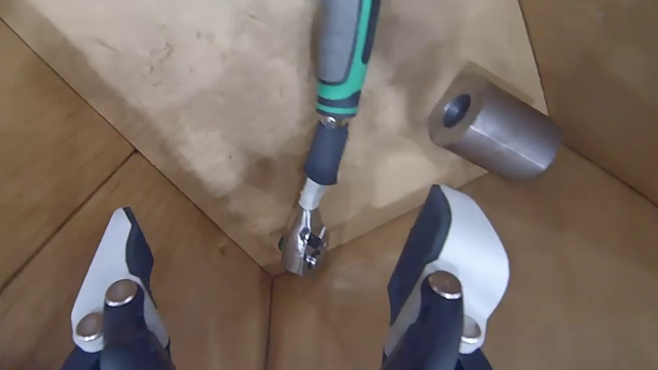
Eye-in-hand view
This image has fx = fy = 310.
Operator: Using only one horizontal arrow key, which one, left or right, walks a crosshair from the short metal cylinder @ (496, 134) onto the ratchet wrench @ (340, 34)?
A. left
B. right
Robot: A
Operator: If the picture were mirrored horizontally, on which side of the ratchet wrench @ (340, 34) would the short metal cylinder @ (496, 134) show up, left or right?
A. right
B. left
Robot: B
